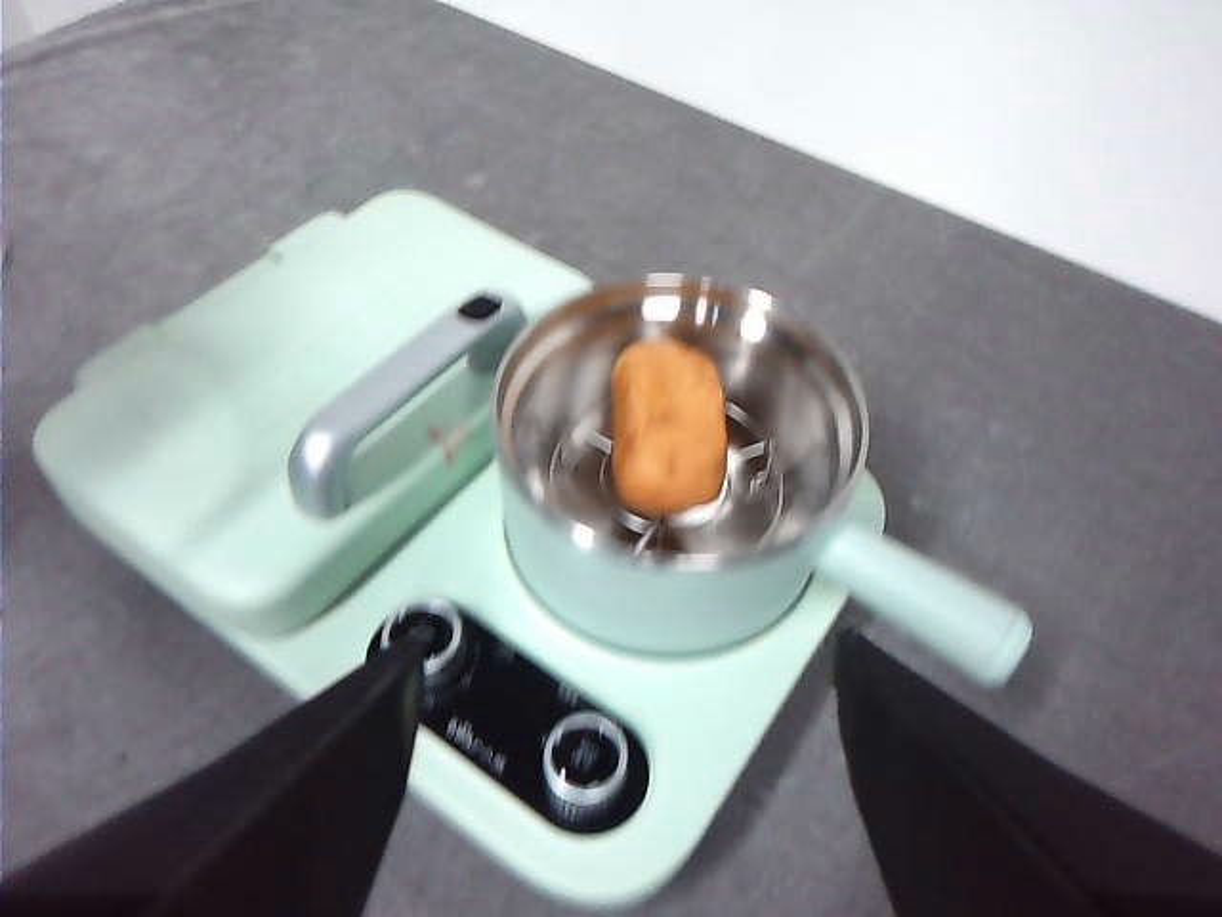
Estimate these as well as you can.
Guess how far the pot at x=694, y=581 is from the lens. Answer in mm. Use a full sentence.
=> In this image, the depth of the pot at x=694, y=581 is roughly 320 mm.
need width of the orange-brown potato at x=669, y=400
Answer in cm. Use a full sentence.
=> The span of the orange-brown potato at x=669, y=400 from edge to edge is 4.7 cm.
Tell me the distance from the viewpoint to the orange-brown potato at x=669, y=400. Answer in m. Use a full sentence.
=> In camera coordinates, the orange-brown potato at x=669, y=400 has a depth of 0.361 m.
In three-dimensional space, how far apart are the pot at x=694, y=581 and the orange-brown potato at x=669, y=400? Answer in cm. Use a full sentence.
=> The distance from the pot at x=694, y=581 to the orange-brown potato at x=669, y=400 is 8.2 cm.
